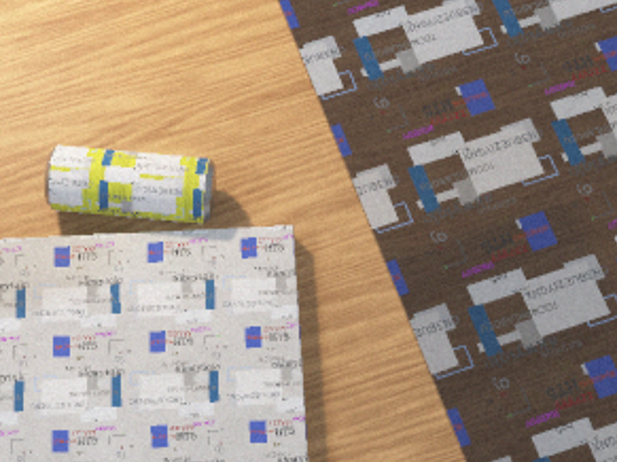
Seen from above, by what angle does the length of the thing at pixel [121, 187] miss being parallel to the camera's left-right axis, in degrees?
5
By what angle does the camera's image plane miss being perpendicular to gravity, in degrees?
22
